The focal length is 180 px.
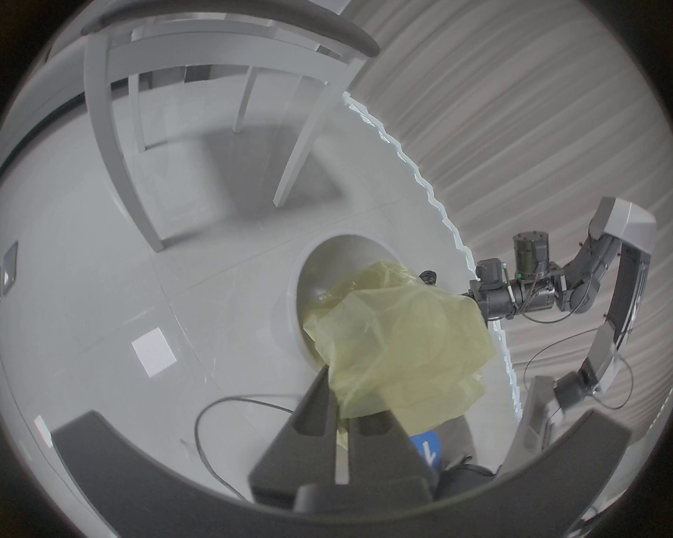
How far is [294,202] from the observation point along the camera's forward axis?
53.4cm

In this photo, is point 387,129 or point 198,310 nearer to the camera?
point 198,310

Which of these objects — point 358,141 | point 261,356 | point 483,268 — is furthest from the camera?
point 358,141

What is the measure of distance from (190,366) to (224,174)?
49.9 centimetres

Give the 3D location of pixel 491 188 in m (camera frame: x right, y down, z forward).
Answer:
(0.976, -0.517, 0.884)

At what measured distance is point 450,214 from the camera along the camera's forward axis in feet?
3.787

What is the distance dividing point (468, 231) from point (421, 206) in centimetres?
42.9

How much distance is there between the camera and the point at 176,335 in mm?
275

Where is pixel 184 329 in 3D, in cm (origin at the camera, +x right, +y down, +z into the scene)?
(-30.8, 12.1, 28.7)

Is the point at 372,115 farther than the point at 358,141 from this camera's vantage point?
Yes

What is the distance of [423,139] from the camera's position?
3.422 ft

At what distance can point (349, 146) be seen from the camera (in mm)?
850

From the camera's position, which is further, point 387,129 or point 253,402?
point 387,129

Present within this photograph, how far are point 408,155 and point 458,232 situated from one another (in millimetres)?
676

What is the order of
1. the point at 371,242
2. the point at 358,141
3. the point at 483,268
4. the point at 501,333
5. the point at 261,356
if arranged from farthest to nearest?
the point at 501,333, the point at 358,141, the point at 261,356, the point at 371,242, the point at 483,268

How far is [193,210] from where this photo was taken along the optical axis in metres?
0.366

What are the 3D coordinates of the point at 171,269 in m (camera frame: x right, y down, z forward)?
(-0.359, 0.001, 0.305)

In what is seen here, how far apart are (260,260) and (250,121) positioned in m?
0.613

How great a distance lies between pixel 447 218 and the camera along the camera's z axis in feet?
3.878

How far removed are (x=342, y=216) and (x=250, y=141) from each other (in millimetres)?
436

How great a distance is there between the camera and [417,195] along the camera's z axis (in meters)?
1.064

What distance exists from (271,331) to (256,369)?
0.088 metres

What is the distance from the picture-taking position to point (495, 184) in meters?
0.853
